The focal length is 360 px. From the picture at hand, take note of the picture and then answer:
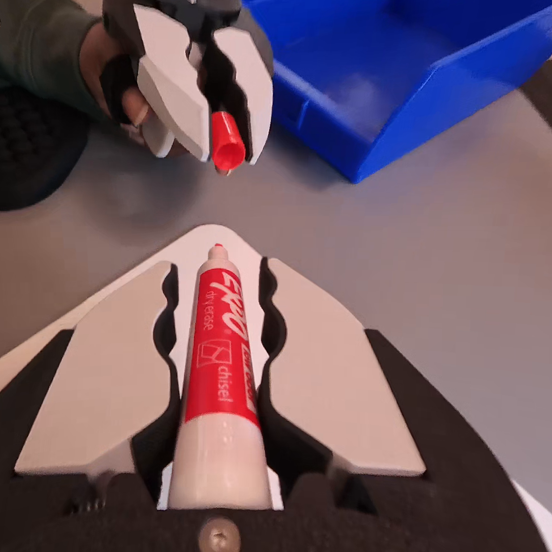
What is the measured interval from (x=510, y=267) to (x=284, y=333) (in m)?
0.256

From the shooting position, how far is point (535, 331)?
0.263 metres

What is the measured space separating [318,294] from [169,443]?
0.060 m

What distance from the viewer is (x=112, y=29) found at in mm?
174

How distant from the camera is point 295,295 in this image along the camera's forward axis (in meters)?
0.109

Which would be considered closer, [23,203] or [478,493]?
[478,493]

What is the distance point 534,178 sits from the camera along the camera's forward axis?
35.1cm

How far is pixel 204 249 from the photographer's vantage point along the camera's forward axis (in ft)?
0.814

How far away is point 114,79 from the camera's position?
0.185m

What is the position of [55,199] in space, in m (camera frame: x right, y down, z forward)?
(-0.165, -0.057, 0.248)

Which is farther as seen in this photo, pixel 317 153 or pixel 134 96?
pixel 317 153

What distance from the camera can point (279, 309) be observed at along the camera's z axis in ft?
0.335

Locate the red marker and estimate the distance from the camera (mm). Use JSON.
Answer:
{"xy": [220, 361], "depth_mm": 79}

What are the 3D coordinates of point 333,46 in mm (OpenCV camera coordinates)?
(58, -251, 420)

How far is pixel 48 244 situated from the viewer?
0.227m

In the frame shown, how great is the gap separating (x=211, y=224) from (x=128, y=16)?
0.128m

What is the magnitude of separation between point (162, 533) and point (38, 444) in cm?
3.0
